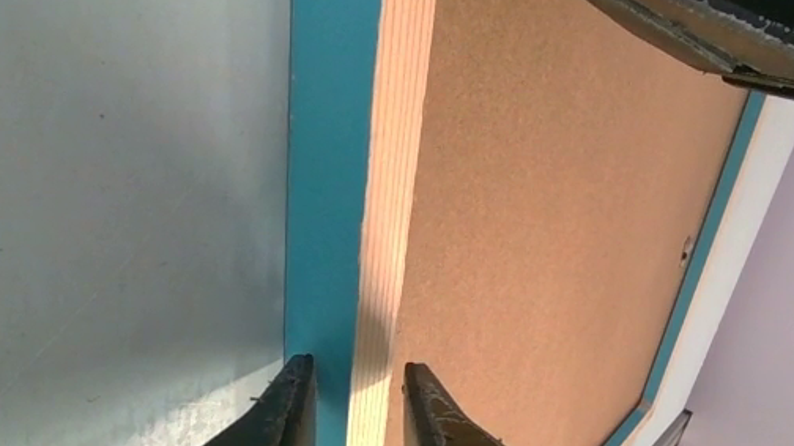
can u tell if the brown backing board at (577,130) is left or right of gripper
right
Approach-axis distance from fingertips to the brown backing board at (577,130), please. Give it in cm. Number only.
10.9
